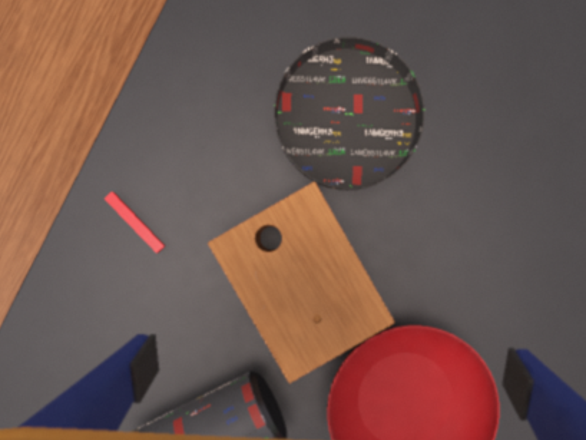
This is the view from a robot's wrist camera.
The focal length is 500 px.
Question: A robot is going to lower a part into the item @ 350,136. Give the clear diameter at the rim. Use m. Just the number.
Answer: 0.13

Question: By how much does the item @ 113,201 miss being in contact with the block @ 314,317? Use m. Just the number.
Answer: 0.05

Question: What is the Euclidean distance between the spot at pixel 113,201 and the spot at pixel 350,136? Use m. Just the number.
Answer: 0.21

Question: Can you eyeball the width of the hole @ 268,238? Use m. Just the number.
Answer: 0.02

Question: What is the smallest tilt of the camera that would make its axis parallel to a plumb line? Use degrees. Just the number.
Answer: 2

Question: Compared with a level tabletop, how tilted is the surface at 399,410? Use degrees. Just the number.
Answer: 0

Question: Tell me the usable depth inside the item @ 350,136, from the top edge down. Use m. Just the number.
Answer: 0.02

